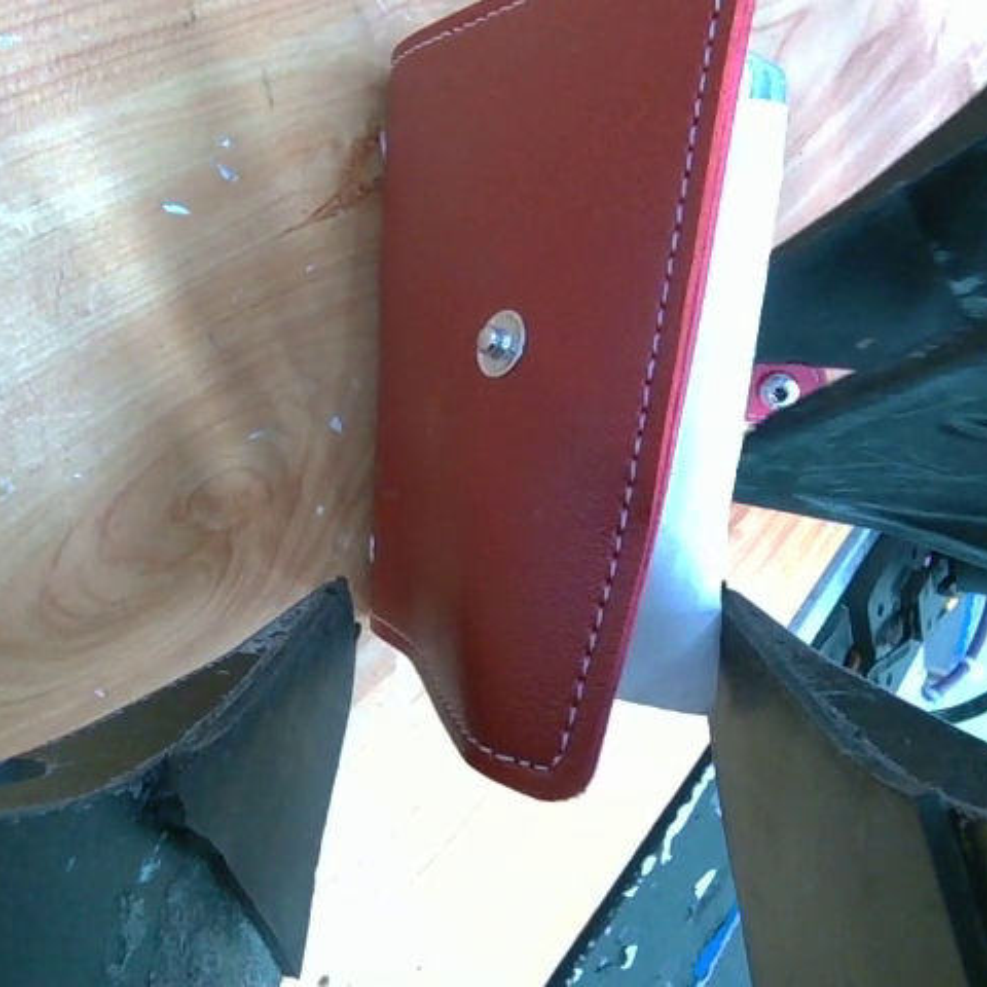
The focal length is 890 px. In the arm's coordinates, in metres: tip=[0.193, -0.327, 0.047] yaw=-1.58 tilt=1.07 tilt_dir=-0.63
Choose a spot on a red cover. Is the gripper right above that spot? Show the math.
Red cover: at (562, 97)
Going straight down, the gripper lands at: (529, 606)
Offset right in the image ≈ -0.011 m (measured parallel to the ground, though from here the point appears right of the landing spot)
Offset up in the image ≈ 0.077 m
Image right, in the arm's axes = (cos(yaw), sin(yaw)) = (cos(-1.58), sin(-1.58)) = (-0.009, -1.000)
Image up, in the arm's axes = (-sin(yaw), cos(yaw)) = (1.000, -0.009)
Move = offset right × image right + offset up × image up = -0.011 × (-0.009, -1.000) + 0.077 × (1.000, -0.009) = (0.077, 0.010) m
Goal = tip + move = (0.193, -0.327) + (0.077, 0.010) = (0.270, -0.317) m
Distance to move = √(0.077² + 0.010²) = 0.078 m
Lined up (within 0.02 m)? 0.078 ≥ 0.02, so no
